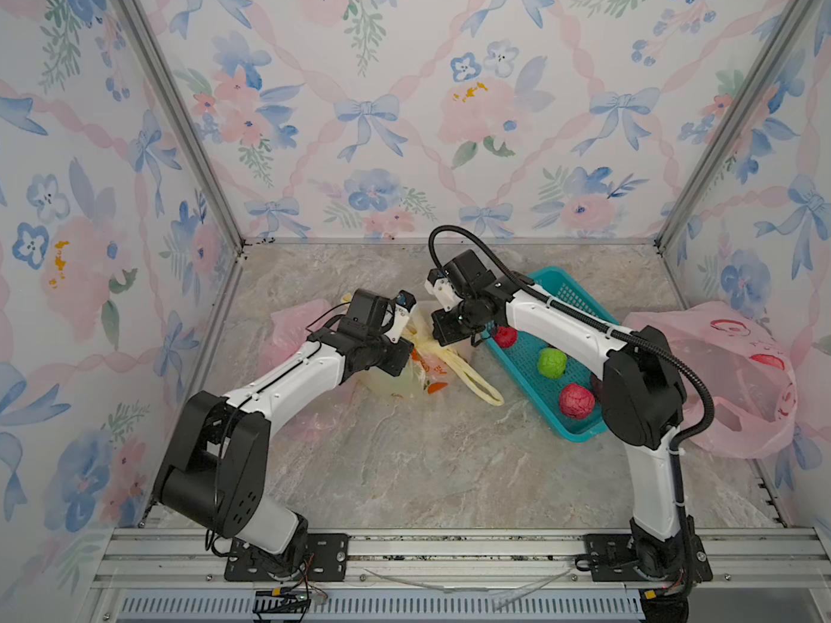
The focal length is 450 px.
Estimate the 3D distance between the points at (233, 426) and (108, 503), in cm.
53.3
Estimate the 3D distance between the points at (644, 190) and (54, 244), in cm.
121.6
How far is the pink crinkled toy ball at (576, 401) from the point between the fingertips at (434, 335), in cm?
31.0
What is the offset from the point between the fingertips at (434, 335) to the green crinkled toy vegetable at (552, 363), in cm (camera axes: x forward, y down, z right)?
-0.1, 5.8, 24.8
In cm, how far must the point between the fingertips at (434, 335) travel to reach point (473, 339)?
13.0
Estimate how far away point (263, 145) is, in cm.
104.9
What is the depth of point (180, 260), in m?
1.00
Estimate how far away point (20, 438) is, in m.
0.59
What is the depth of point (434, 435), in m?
0.90
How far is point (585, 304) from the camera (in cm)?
99.1
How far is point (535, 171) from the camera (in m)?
1.11
